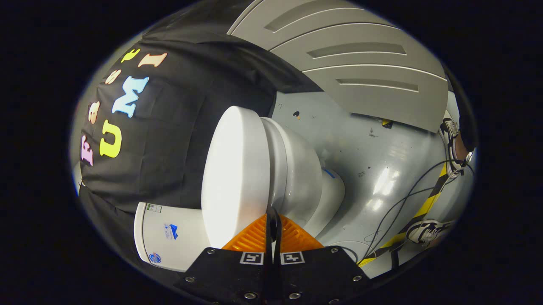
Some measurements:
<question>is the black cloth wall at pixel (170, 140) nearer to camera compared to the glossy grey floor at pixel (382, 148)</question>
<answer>No.</answer>
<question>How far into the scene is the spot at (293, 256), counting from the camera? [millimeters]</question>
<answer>63 mm.</answer>
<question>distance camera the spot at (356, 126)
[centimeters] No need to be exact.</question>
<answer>45 cm.</answer>
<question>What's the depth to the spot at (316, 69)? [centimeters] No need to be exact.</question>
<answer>25 cm.</answer>
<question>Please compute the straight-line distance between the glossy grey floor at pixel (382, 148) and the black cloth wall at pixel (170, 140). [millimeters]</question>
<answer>1208 mm.</answer>
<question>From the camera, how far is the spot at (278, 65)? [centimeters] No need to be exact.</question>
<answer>76 cm.</answer>
